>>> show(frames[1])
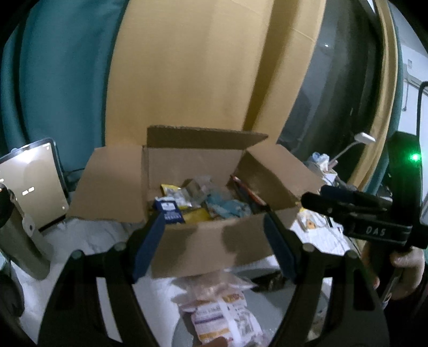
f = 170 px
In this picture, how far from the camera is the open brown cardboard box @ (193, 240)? The depth is 0.194 metres.
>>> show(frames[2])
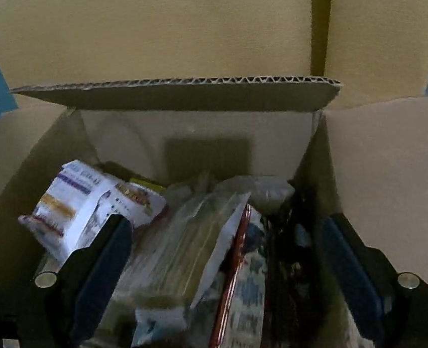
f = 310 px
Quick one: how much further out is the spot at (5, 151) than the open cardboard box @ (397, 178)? The spot at (5, 151) is 0.089 metres farther back.
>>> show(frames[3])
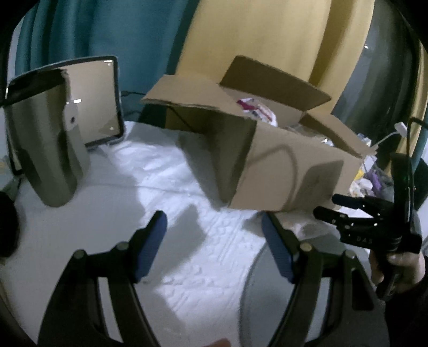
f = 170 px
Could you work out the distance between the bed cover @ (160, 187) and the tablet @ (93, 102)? Roughly 0.200 metres in a straight line.
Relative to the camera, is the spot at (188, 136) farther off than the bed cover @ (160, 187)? yes
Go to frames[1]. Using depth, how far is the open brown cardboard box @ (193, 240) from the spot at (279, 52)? It comes to 0.417 metres.
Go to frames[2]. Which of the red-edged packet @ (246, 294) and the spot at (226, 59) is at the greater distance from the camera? Looks like the spot at (226, 59).
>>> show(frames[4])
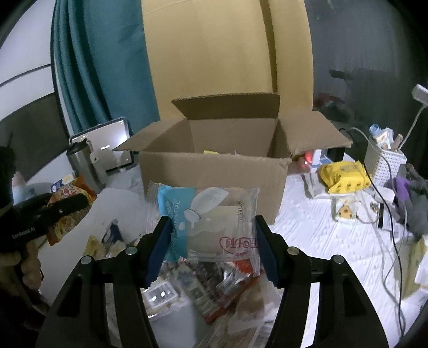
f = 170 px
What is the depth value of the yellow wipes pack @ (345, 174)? Close to 0.264 metres.
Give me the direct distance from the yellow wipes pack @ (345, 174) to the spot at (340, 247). It's about 0.153 metres.
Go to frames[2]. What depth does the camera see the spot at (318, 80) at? Looks like 0.167 metres.
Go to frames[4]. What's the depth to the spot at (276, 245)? Close to 0.077 metres.
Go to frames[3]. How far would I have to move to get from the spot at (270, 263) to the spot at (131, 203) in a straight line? I'd say 0.187 metres.
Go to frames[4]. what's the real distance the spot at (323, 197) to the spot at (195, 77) Approximately 0.429 metres.
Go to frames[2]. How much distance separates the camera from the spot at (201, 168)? Looks like 0.346 metres.
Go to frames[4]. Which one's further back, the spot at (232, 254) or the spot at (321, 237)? The spot at (321, 237) sits farther back.
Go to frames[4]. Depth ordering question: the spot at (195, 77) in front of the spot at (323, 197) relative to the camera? no
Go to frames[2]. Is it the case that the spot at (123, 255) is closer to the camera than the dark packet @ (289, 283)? yes
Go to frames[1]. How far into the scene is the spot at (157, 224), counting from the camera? Somewhere near 0.096 metres.
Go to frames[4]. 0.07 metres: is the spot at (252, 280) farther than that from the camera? yes
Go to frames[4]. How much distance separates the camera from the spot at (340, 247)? Around 0.199 metres.
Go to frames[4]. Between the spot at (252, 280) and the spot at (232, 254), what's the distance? roughly 0.102 metres
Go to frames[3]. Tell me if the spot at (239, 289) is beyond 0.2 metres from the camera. no
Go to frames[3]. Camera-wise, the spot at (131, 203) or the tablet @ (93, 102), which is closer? It looks like the spot at (131, 203) is nearer.
